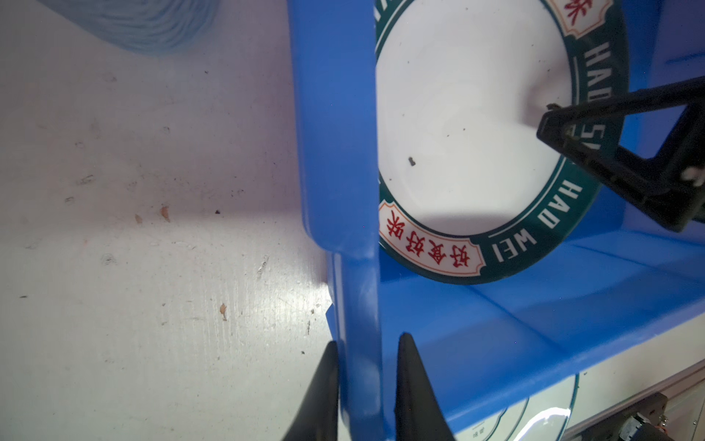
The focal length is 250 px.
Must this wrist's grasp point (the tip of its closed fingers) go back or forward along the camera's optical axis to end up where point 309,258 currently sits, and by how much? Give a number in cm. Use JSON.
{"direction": "forward", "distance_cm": 7.1}

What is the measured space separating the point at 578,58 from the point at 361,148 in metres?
0.19

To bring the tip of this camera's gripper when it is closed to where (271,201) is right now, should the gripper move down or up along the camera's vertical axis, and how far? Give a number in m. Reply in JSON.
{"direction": "up", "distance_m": 0.060}

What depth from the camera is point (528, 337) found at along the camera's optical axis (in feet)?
0.43

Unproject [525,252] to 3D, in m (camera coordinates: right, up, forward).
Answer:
(0.119, -0.023, 0.171)

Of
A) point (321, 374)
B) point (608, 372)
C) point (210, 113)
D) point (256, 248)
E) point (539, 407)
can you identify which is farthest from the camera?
point (608, 372)

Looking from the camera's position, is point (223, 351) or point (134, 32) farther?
point (223, 351)

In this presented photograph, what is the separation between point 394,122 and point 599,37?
0.451 feet

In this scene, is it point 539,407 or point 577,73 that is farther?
point 539,407

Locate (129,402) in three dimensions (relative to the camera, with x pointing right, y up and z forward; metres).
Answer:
(-0.132, -0.102, 0.145)

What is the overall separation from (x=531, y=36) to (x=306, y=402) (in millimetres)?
214

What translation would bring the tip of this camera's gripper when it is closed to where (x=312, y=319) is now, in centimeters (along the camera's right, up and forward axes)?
(-2.8, -1.7, 8.0)

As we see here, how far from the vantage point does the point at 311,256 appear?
165 millimetres

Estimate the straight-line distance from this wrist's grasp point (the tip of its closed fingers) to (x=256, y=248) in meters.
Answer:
0.09

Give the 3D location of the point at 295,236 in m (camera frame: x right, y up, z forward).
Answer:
(-0.038, -0.012, 0.159)

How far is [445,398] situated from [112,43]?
0.681 ft

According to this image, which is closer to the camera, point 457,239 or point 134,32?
point 134,32

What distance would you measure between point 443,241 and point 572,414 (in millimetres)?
355

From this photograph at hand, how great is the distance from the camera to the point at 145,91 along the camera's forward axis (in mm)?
122

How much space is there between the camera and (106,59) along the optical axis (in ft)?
0.38

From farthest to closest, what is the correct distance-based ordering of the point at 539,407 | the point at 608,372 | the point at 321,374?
the point at 608,372, the point at 539,407, the point at 321,374

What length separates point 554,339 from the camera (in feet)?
0.42

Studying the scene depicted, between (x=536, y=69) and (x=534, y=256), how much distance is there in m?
0.12

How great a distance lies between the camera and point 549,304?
0.490 ft

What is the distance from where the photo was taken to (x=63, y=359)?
13.1cm

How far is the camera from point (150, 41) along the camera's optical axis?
0.346 ft

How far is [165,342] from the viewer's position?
14.5 cm
